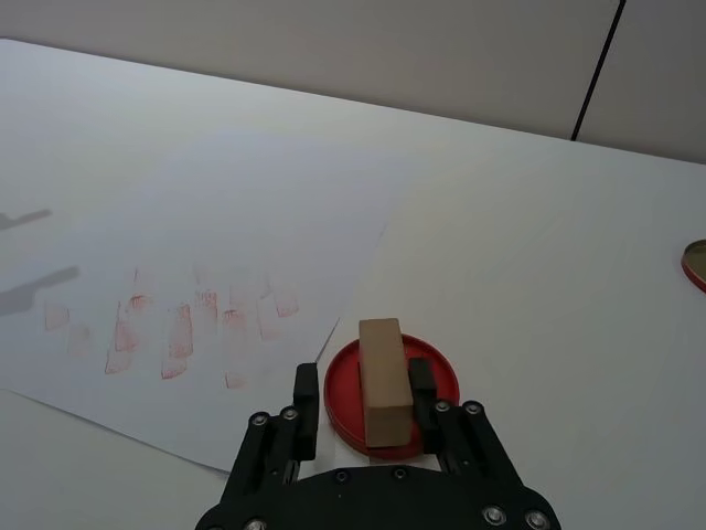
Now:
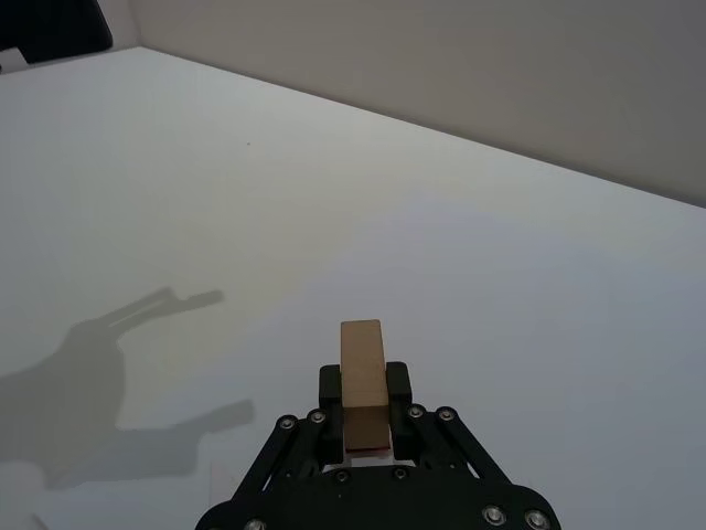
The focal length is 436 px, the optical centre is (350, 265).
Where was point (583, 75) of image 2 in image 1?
[329, 23]
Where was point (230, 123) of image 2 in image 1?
[50, 91]
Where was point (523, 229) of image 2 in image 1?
[297, 141]
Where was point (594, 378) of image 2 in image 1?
[327, 220]
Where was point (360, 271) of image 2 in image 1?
[166, 183]
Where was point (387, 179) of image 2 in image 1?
[195, 120]
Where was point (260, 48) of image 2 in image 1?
[71, 20]
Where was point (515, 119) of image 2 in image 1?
[295, 64]
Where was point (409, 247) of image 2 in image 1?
[208, 164]
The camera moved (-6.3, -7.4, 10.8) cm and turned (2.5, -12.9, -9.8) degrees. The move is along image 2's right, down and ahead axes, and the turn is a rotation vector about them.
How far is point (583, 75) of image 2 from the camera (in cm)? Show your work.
Match in image 1: (329, 23)
Lens distortion: small
With the camera's turn undone = (329, 23) rotated by (-2.5, 12.9, 9.8) degrees = (467, 50)
Parallax in x = 467 - 583 = -116 px
Pixels from centre = 467 - 350 = 117 px
Depth = (focal length * move right - pixels from centre * move ahead) / parallax = (436 * (-6.3) - 117 * 10.8) / (-116) = (-2746.8 - 1263.6) / (-116) = -4010.4 / (-116) = 34.6 cm
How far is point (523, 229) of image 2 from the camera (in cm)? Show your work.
Match in image 1: (297, 141)
Lens distortion: small
With the camera's turn undone = (297, 141) rotated by (-2.5, 12.9, 9.8) degrees = (415, 162)
Parallax in x = 415 - 523 = -108 px
Pixels from centre = 415 - 350 = 65 px
Depth = (focal length * move right - pixels from centre * move ahead) / parallax = (436 * (-6.3) - 65 * 10.8) / (-108) = (-2746.8 - 702) / (-108) = -3448.8 / (-108) = 31.9 cm
